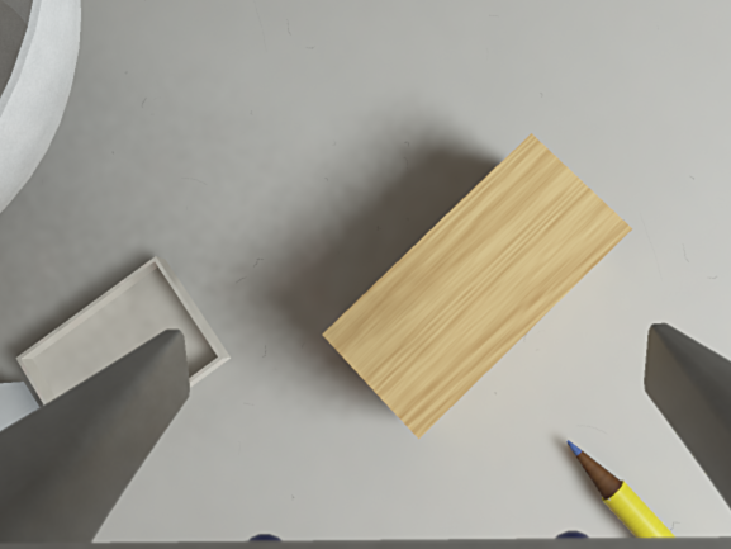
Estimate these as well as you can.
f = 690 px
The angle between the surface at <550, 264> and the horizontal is 0°.
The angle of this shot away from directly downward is 10°.
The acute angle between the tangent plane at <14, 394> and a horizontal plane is 90°.
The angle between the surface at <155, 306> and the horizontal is 0°.
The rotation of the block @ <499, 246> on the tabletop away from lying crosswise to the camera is 43°.
